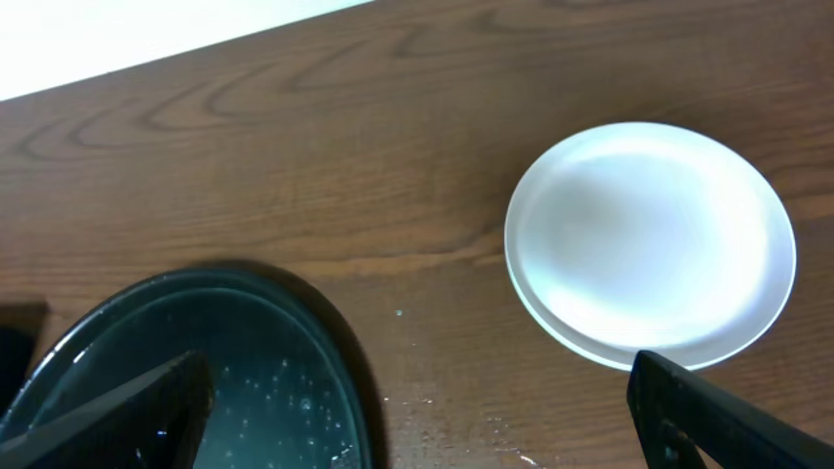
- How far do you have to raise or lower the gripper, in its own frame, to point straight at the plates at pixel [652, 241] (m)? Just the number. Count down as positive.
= 0.067
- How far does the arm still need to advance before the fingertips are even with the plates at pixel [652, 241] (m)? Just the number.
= 0.216
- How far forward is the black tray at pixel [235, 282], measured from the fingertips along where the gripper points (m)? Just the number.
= 0.254
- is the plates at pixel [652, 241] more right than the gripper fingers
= Yes
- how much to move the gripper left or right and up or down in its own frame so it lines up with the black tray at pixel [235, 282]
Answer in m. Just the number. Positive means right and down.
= [-0.162, 0.127]
